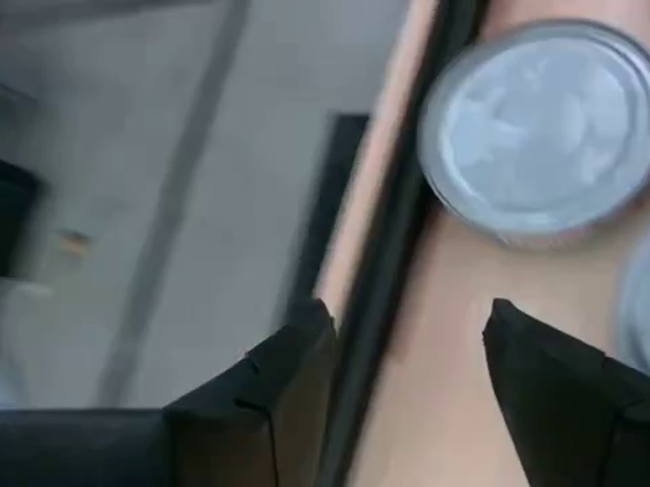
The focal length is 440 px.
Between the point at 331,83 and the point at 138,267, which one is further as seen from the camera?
the point at 138,267

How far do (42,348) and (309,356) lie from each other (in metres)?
2.193

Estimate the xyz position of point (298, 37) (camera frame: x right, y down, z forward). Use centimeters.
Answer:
(-8.9, -72.4, 155.3)

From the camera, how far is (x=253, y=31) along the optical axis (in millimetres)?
1691

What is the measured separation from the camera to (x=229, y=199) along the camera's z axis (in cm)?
153.2

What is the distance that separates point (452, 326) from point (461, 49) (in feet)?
0.432

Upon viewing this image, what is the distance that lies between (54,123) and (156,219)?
107.0 cm

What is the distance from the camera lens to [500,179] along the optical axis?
6.39 inches

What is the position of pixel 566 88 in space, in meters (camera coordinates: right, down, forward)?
(0.092, -0.059, 0.158)

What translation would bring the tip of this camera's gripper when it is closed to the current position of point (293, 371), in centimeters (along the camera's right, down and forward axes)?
(-2.6, 0.0, -3.8)

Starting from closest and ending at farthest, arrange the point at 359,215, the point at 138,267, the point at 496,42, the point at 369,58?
the point at 496,42, the point at 359,215, the point at 369,58, the point at 138,267

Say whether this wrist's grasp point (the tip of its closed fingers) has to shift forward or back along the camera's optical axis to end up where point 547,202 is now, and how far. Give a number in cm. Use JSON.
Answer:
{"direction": "forward", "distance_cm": 4.4}

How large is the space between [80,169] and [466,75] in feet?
7.400

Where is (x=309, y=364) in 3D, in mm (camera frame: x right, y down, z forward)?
(-3, 21, 78)

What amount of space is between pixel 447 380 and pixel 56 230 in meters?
2.263

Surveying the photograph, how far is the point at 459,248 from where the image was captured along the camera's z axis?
0.194 metres

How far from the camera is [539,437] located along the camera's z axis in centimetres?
7.4

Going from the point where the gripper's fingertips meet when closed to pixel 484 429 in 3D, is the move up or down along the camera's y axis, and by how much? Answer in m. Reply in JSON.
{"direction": "down", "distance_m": 0.055}

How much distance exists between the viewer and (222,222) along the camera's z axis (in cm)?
152.6

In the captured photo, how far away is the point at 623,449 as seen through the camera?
5.2 centimetres

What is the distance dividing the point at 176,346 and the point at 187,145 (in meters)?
0.755

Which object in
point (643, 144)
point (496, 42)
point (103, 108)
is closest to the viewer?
point (643, 144)

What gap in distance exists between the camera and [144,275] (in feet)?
5.499

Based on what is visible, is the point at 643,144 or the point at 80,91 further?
the point at 80,91

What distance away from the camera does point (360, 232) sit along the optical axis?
0.694ft

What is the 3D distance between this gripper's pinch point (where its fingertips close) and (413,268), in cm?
9.7

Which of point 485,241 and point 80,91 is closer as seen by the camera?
point 485,241
